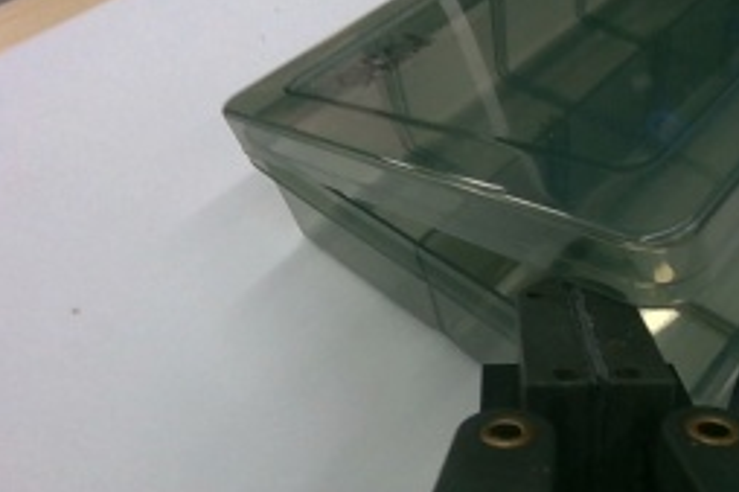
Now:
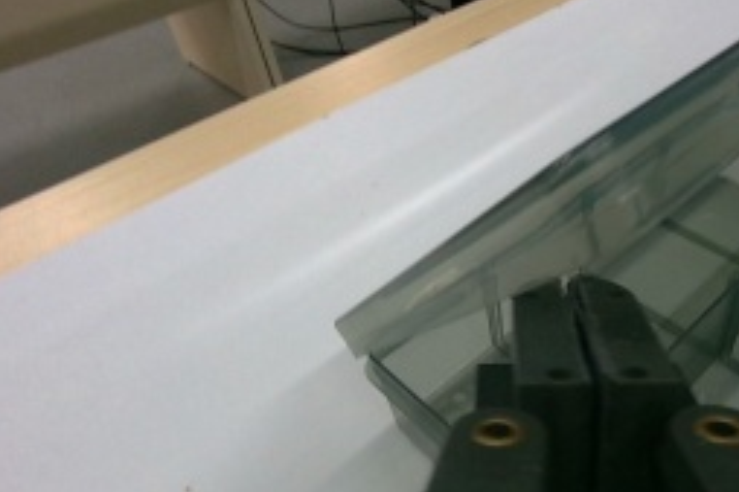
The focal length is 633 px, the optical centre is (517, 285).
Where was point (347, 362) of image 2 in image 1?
[247, 181]
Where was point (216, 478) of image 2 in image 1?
[107, 300]
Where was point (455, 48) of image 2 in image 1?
out of view
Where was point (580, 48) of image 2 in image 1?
out of view
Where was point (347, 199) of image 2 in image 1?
[244, 24]
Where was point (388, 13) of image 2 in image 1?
out of view
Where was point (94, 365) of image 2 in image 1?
out of view
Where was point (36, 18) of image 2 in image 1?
out of view
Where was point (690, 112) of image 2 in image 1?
out of view
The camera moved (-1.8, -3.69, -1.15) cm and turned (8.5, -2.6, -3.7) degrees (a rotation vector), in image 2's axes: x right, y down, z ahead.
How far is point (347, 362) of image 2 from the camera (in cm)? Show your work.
Same point in image 1: (247, 181)
Lens distortion: small
With the camera's turn undone = (247, 181) rotated by (-8.5, 2.6, 3.7) degrees = (288, 261)
Shift in y = 261 - 362 = -101 px
Pixels from centre = 261 - 285 = -24 px
Depth = (focal length * move down - pixels from centre * move ahead) / shift = (633 * (-3.69) - (-24) * (-1.15)) / (-101) = (-2335.77 - 27.6) / (-101) = -2363.37 / (-101) = 23.4 cm
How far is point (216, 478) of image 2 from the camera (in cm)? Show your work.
Same point in image 1: (107, 300)
Lens distortion: small
With the camera's turn undone = (107, 300) rotated by (-8.5, 2.6, 3.7) degrees = (139, 368)
Shift in y = 368 - 478 = -110 px
Pixels from centre = 368 - 285 = 83 px
Depth = (focal length * move down - pixels from centre * move ahead) / shift = (633 * (-3.69) - 83 * (-1.15)) / (-110) = (-2335.77 - (-95.45)) / (-110) = -2240.32 / (-110) = 20.4 cm
